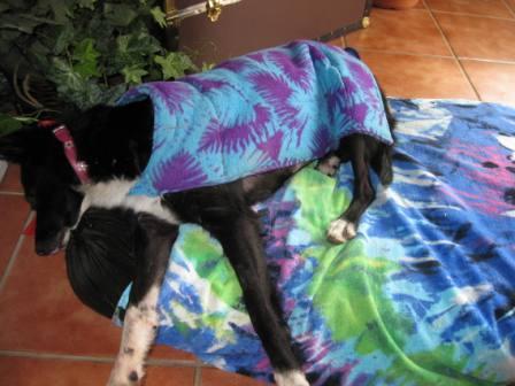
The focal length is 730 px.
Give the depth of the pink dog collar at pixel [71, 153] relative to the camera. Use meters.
The depth is 1.409 m.
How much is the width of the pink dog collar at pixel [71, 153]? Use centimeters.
I'd estimate 2.2 cm.
